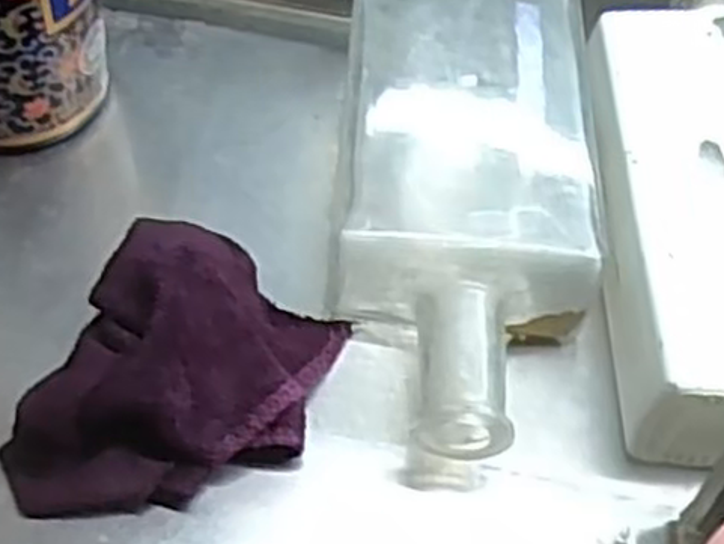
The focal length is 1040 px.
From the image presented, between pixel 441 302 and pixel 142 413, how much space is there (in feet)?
0.332

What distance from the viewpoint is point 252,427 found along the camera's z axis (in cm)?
32.3

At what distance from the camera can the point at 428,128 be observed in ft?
1.196

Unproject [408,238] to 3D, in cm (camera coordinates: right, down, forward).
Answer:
(1.5, -1.1, 33.6)

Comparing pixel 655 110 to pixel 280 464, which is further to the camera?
pixel 655 110

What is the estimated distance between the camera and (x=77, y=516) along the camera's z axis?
0.323 metres

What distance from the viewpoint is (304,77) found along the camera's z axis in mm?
441

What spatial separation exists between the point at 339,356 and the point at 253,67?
0.493 ft

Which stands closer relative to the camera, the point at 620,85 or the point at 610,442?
the point at 610,442

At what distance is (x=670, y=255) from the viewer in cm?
33.7

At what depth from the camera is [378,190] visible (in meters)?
0.345

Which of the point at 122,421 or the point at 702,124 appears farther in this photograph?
the point at 702,124

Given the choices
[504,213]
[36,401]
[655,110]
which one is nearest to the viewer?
[36,401]

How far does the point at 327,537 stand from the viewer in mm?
328

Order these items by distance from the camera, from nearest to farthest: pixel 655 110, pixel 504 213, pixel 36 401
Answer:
pixel 36 401, pixel 504 213, pixel 655 110

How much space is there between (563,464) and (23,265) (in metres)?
0.206

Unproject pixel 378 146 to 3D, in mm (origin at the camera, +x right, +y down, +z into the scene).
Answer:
(6, -43, 357)

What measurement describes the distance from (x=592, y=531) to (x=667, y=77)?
0.552 ft

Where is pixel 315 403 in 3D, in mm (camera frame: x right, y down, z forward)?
(-16, 44, 349)

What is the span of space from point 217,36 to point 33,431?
210mm

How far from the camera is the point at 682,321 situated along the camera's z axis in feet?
1.059

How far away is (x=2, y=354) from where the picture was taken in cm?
36.0

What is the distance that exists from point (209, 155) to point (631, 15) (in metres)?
0.177
